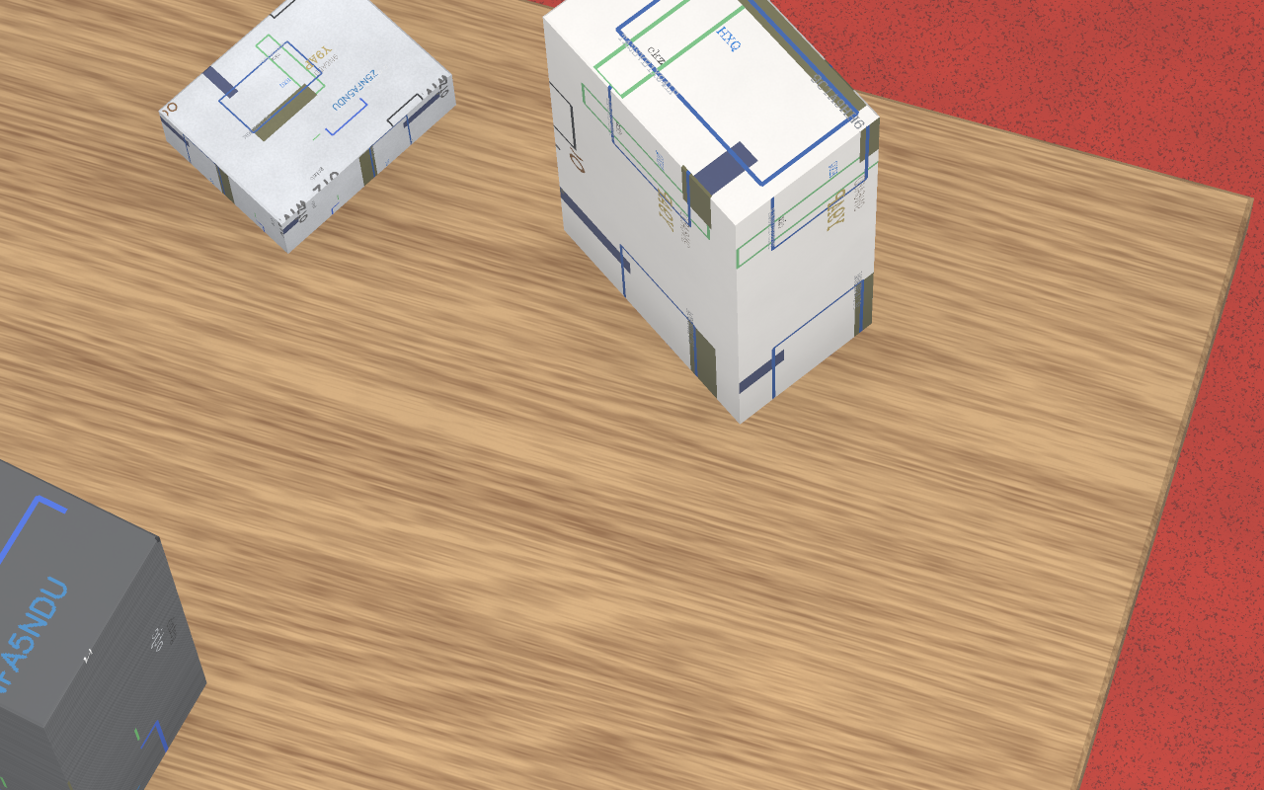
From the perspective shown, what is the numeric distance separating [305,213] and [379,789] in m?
0.217

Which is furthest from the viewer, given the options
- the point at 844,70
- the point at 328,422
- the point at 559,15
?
the point at 844,70

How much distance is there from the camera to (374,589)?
1.679 m

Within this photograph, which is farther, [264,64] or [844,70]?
[844,70]

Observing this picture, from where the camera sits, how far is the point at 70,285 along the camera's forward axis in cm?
173.0

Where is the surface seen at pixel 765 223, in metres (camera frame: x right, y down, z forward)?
(0.044, -0.057, 1.566)

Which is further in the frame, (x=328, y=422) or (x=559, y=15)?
(x=328, y=422)

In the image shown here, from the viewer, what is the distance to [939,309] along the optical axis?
171.6 cm

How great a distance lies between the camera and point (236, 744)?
1.658 meters

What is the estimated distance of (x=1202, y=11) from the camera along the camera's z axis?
8.081 feet

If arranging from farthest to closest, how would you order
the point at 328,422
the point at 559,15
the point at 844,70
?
the point at 844,70 → the point at 328,422 → the point at 559,15

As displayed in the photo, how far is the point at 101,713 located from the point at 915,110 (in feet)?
1.298

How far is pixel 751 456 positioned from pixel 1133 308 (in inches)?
5.88

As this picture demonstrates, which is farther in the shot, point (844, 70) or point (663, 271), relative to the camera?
point (844, 70)

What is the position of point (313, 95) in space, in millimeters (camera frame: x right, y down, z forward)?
(-116, -109, 1729)

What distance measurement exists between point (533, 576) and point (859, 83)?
819mm

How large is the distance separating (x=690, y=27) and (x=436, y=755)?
27.4 centimetres

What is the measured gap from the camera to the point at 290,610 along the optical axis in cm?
167.7

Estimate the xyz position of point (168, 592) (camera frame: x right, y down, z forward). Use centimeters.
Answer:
(-15.4, 6.5, 157.5)

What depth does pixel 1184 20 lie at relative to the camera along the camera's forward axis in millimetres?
2461

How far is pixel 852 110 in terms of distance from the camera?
1563 mm

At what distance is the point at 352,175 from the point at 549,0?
0.763 metres

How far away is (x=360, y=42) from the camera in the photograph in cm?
173.7
